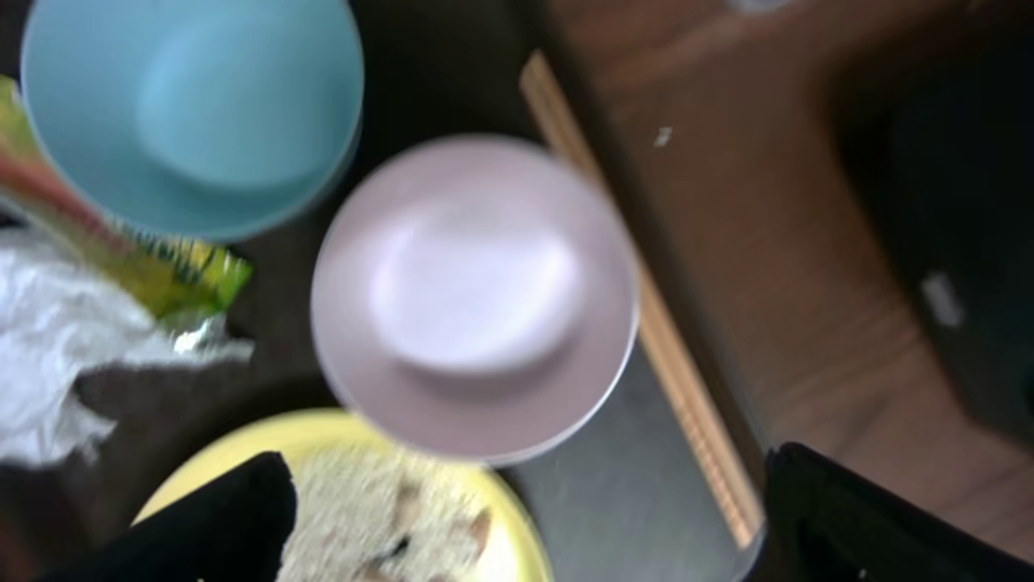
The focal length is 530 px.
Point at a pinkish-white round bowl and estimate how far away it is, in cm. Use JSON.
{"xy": [475, 291], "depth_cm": 23.7}
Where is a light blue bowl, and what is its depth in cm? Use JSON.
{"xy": [191, 96], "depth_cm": 22.8}
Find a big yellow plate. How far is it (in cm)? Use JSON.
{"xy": [296, 434], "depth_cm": 22.3}
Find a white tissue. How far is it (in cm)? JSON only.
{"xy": [76, 325], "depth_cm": 20.5}
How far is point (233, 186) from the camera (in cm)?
22.9
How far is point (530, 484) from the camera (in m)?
0.239
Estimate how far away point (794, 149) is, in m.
0.250
